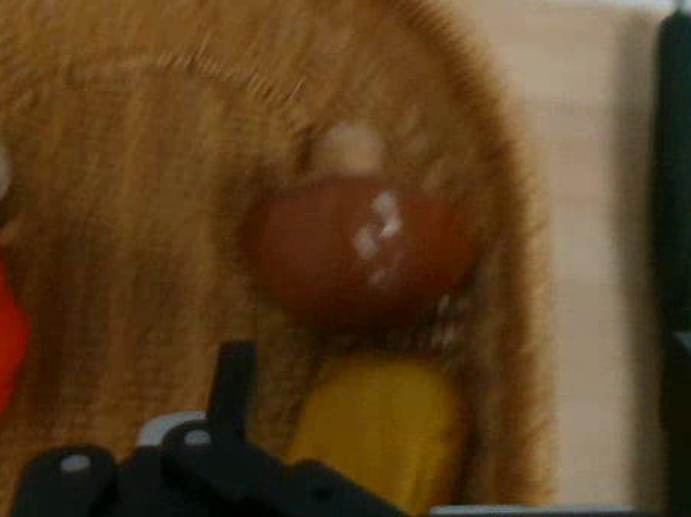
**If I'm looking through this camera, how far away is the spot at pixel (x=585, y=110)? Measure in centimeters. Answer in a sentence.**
The range from the camera to the spot at pixel (x=585, y=110) is 37.8 cm.

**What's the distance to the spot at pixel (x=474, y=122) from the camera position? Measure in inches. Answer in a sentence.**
The camera sees the spot at pixel (x=474, y=122) at a depth of 12.2 in.

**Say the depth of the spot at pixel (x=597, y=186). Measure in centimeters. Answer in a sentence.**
Looking through the camera, the spot at pixel (x=597, y=186) is about 37.1 cm away.

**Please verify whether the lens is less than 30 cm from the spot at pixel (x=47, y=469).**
yep

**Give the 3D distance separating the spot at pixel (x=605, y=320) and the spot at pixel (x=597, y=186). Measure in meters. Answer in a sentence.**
The real-world distance between the spot at pixel (x=605, y=320) and the spot at pixel (x=597, y=186) is approximately 0.054 m.

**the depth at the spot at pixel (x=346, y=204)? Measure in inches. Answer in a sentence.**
From the lens, the spot at pixel (x=346, y=204) is about 11.6 in away.

